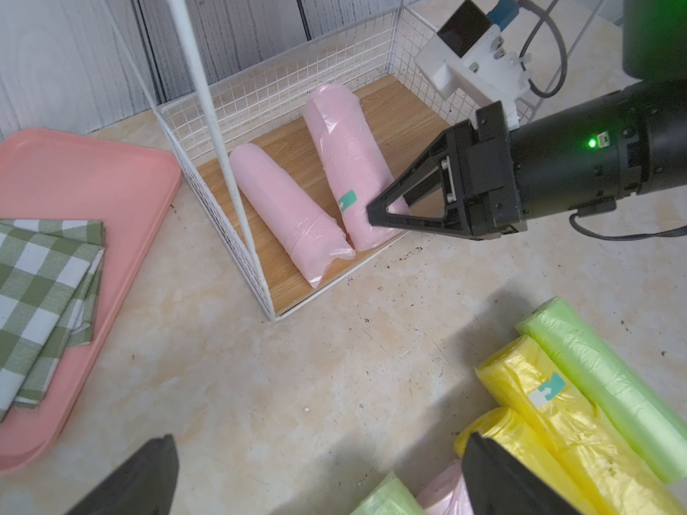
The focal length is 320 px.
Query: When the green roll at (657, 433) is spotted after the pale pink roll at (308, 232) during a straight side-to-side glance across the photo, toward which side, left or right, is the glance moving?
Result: right
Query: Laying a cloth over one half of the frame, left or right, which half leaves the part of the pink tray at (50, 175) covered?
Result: left
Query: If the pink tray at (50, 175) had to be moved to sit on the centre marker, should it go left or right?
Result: right
